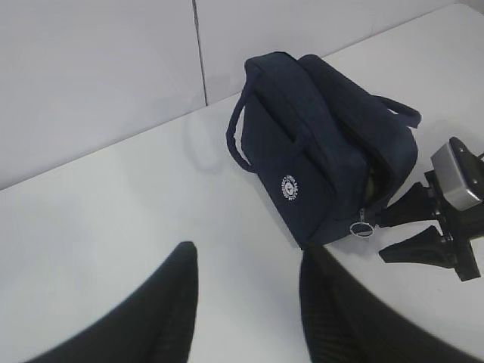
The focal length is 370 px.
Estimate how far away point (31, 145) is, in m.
0.54
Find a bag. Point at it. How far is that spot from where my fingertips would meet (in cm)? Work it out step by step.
Where the fingertips would meet: pixel (250, 279), depth ~ 12.0 cm
Bag: pixel (330, 153), depth ~ 39.1 cm
Forward = object depth - fingertip depth = 39.1 - 12.0 = 27.1 cm
Right of the fingertips ~ 9.0 cm
Down from the fingertips ~ -5.2 cm
Total distance = sqrt(forward**2 + right**2 + down**2) = sqrt(27.1**2 + 9.0**2 + (-5.2)**2) = 29.0 cm
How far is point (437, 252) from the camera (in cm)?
36.6
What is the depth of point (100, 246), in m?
0.52
